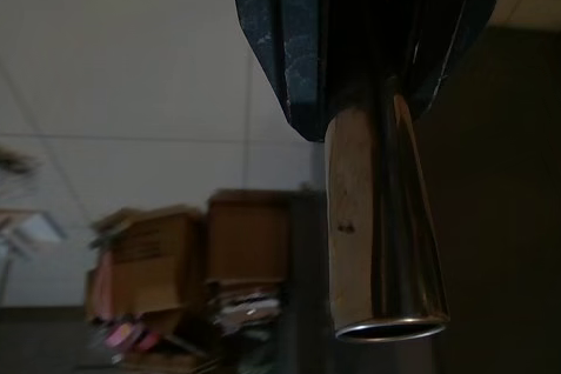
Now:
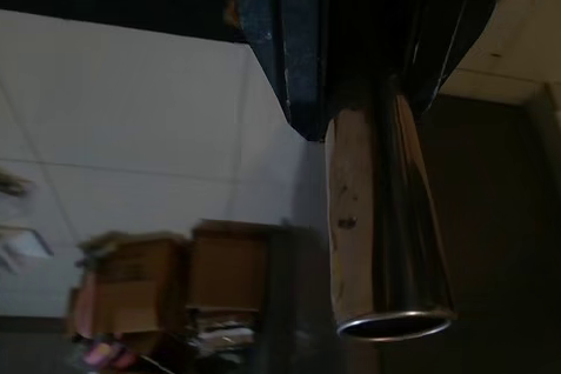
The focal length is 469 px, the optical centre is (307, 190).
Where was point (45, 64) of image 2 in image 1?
[33, 17]
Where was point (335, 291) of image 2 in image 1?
on the gripper
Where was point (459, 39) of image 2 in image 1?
on the gripper
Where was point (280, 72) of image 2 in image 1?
on the gripper
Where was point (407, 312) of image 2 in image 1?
on the gripper
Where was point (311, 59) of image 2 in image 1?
on the gripper
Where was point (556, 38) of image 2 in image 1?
out of view
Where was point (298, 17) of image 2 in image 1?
on the gripper
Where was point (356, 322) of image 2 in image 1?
on the gripper
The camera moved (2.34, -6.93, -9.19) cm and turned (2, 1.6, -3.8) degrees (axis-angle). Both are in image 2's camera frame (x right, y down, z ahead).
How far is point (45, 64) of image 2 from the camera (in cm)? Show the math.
Same point in image 1: (33, 17)
Lens distortion: small
With the camera's turn undone = (33, 17) rotated by (-2, -1.6, 3.8) degrees = (31, 15)
Parallax in y = 15 - 64 = -49 px
Pixels from centre = 15 - 190 = -175 px
Depth = (focal length * move down - pixels from centre * move ahead) / parallax = (469 * (-6.93) - (-175) * (-9.19)) / (-49) = (-3250.17 - 1608.25) / (-49) = -4858.42 / (-49) = 99.2 cm
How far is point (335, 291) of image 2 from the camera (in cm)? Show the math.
Same point in image 1: it moves with the camera, so can't triangulate
Depth: about 6.7 cm
